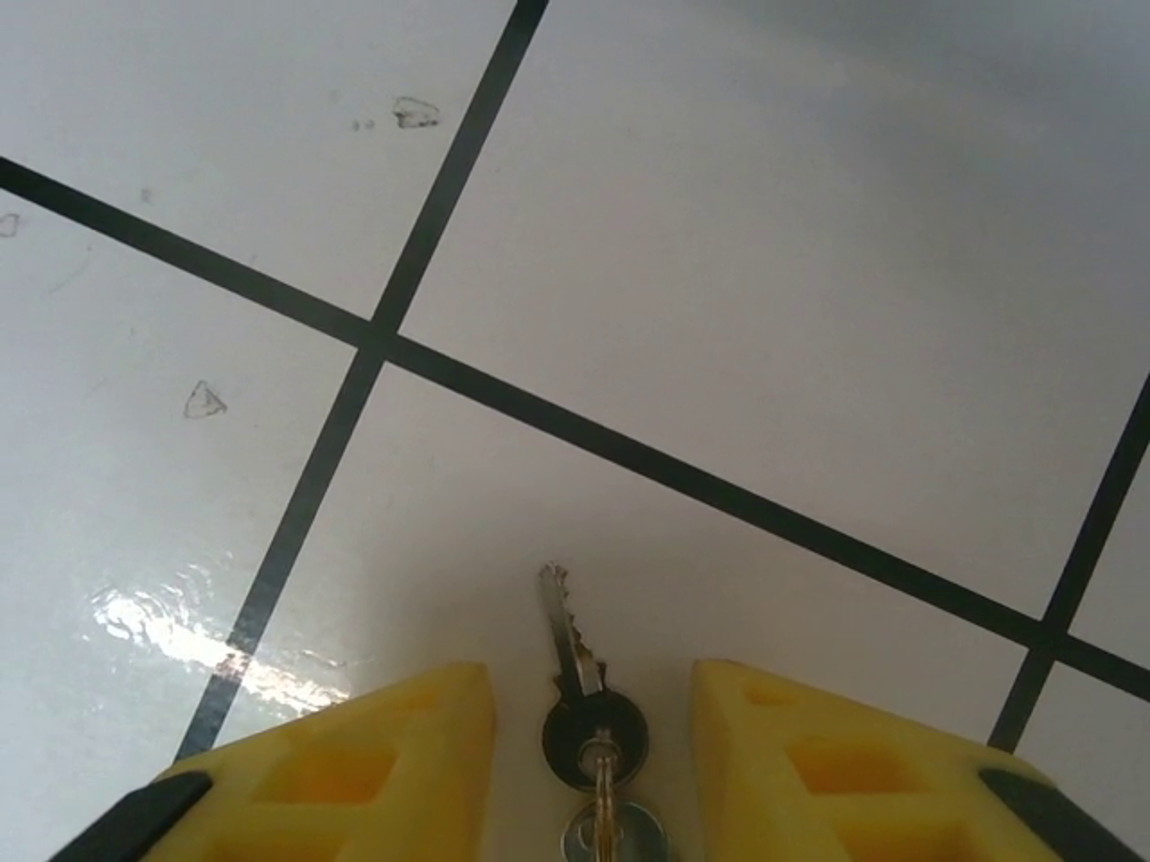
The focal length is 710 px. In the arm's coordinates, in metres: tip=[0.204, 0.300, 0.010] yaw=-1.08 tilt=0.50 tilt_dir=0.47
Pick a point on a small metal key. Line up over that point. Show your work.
Small metal key: at (575, 656)
Where the gripper would land: (590, 696)
Gap right in the picture ≈ -0.002 m
Gap up in the picture ≈ 0.005 m
Picture right, in the arm's axes = (cos(yaw), sin(yaw)) = (cos(-1.08), sin(-1.08)) = (0.471, -0.882)
Picture up, in the arm's axes = (-sin(yaw), cos(yaw)) = (0.882, 0.471)
Move = gap right × picture right + gap up × picture up = -0.002 × (0.471, -0.882) + 0.005 × (0.882, 0.471) = (0.003, 0.004) m
New position = tip + move = (0.204, 0.300) + (0.003, 0.004) = (0.207, 0.304) m
Distance to move = √(0.003² + 0.004²) = 0.005 m
Lined up to begin with (within 0.02 m)? 0.005 < 0.02, so yes
